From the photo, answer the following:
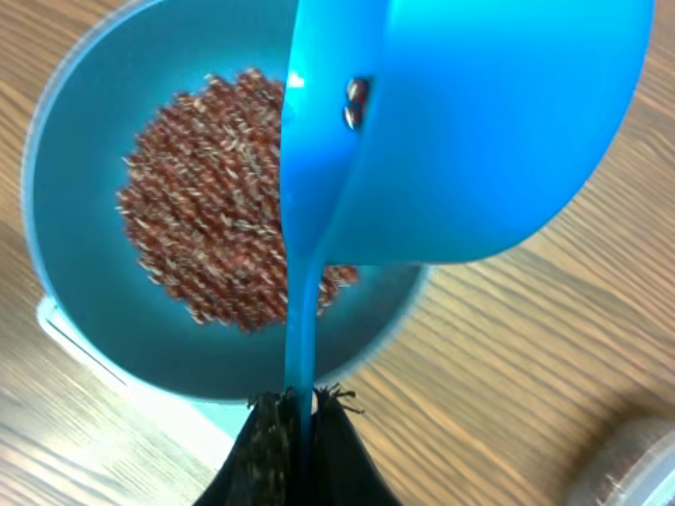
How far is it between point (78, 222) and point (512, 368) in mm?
252

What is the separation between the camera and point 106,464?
0.285 meters

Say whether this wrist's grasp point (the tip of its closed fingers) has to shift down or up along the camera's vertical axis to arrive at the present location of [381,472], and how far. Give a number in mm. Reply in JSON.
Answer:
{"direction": "down", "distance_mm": 102}

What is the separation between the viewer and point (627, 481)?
22.6cm

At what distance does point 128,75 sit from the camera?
0.645ft

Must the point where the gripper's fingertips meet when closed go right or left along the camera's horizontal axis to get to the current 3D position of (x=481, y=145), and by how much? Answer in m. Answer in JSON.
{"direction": "right", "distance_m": 0.029}

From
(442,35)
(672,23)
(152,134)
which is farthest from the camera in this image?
(672,23)

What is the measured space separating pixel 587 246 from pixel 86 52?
10.97 inches

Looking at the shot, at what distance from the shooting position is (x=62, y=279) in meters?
0.183

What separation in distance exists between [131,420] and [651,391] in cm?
32.0

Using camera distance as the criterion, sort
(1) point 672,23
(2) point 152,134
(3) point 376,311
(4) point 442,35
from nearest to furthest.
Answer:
(4) point 442,35
(3) point 376,311
(2) point 152,134
(1) point 672,23

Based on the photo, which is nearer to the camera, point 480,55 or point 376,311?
point 480,55

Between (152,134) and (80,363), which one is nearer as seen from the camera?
(152,134)

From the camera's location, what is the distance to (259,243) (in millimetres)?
223

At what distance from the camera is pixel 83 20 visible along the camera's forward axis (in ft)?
0.896

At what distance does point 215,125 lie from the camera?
0.732 ft

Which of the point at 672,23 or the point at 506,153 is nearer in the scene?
the point at 506,153

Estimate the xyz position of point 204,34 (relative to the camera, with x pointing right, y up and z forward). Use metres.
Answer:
(-0.059, 0.097, 0.199)

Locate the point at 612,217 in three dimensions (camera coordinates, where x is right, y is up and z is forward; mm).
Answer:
(162, 21, 277)

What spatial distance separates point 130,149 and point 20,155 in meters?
0.114

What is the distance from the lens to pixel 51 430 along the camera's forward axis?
0.285 metres

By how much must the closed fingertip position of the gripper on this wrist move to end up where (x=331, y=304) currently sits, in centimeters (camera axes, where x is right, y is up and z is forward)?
(0.2, 0.9, 13.5)

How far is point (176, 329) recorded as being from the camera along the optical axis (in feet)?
0.723

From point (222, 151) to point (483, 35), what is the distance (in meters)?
0.175

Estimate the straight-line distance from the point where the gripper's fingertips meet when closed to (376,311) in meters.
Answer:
0.105

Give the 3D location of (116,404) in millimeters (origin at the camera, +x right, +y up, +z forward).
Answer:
(-142, -97, 284)

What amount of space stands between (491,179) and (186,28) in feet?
0.551
